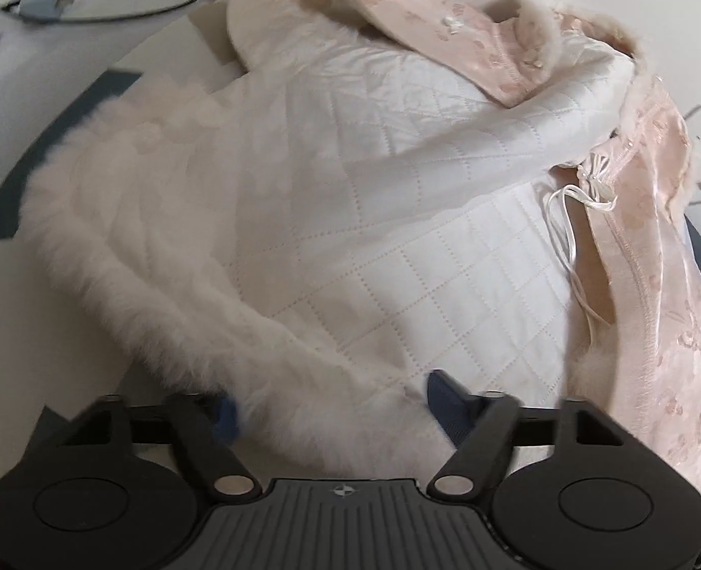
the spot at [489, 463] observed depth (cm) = 6.6
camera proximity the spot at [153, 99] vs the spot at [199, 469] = spot at [199, 469]
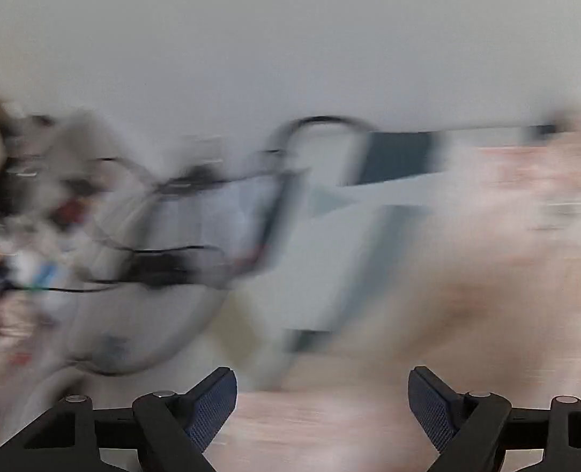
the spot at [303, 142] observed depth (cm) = 48.9
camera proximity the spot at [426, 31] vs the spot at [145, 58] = spot at [426, 31]
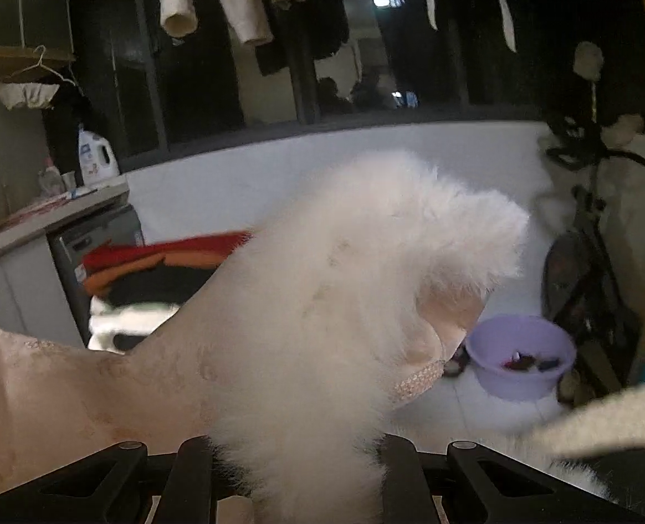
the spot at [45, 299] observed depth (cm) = 130.1
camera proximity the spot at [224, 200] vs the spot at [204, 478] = spot at [204, 478]
